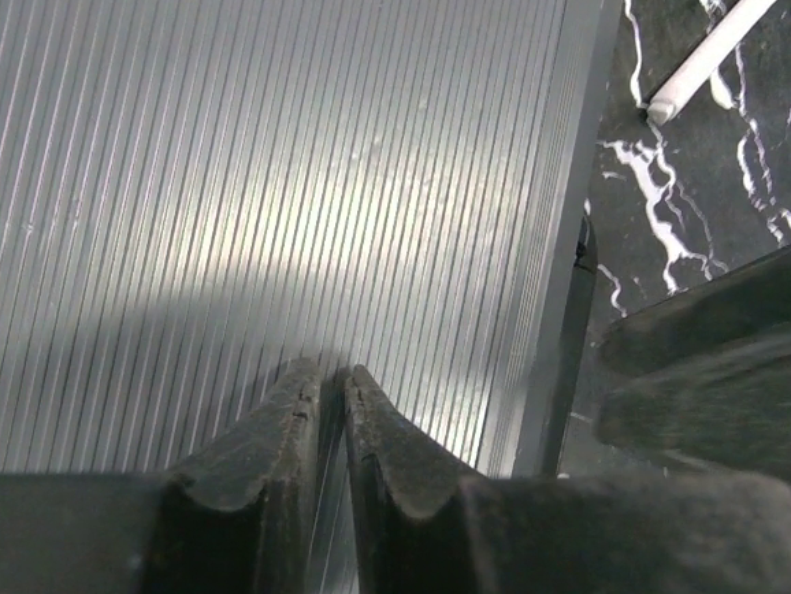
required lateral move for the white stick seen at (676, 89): right
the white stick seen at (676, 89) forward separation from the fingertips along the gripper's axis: 166 millimeters
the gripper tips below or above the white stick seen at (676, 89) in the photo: below
